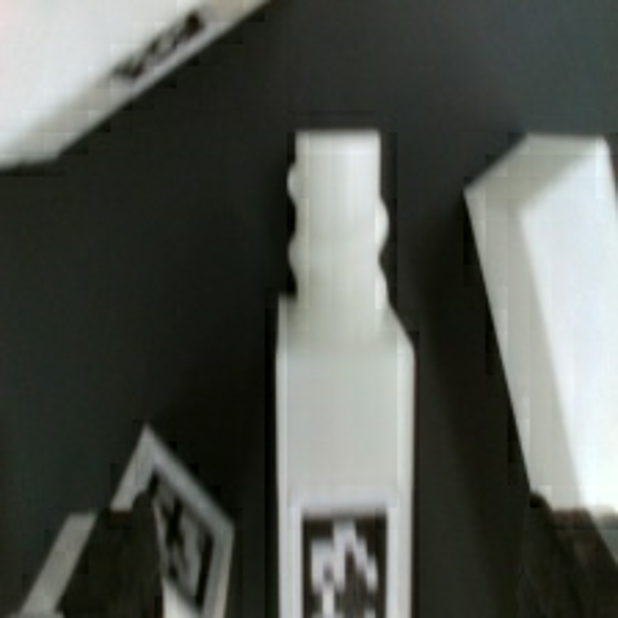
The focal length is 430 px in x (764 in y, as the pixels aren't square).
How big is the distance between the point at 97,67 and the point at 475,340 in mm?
106

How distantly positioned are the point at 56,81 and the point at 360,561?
0.284 feet

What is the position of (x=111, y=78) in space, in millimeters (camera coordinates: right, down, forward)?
(-43, -27, 94)

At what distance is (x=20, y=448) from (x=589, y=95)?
0.562 feet

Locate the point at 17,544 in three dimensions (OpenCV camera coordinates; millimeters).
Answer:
(-87, 40, 128)

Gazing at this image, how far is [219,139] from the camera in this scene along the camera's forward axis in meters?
0.12

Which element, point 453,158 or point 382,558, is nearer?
point 382,558

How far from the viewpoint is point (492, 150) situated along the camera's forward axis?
12.4cm

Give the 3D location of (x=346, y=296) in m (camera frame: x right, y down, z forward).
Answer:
(0.008, -0.001, 0.100)

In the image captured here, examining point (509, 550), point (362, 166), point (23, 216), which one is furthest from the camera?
point (509, 550)

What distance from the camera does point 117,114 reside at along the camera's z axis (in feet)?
0.38

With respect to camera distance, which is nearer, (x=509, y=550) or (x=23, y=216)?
(x=23, y=216)

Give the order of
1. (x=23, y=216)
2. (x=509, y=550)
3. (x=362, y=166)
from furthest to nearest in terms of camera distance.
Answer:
1. (x=509, y=550)
2. (x=23, y=216)
3. (x=362, y=166)

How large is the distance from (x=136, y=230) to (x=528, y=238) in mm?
99

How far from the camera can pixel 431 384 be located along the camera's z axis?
0.429 feet

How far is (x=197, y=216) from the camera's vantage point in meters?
0.12

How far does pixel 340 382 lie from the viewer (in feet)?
0.32

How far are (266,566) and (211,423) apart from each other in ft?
0.10

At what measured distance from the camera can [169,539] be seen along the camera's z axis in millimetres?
107

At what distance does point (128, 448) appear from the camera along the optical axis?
127 millimetres

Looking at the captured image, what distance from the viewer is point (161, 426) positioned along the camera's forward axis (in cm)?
12.7

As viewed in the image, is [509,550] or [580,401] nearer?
[580,401]

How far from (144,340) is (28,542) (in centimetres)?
4.9
